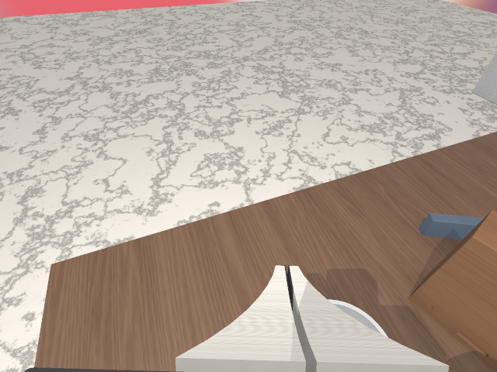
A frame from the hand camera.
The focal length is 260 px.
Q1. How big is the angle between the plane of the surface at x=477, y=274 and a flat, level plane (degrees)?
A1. 90

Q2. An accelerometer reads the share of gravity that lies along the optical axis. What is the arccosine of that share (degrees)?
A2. 45

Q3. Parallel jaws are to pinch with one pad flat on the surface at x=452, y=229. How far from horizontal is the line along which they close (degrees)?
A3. 0

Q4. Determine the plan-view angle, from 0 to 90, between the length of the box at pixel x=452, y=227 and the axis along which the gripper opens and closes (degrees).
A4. 5

